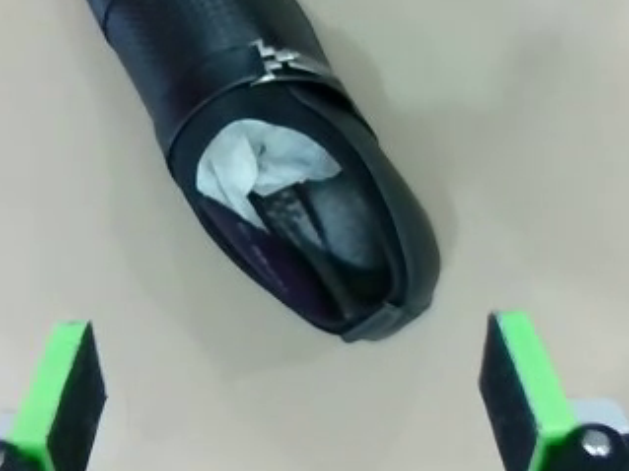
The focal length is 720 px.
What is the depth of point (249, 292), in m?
0.389
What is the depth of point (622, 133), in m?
0.337
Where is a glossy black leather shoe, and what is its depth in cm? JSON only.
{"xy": [213, 40], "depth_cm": 31.1}
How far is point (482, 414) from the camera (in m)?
0.362
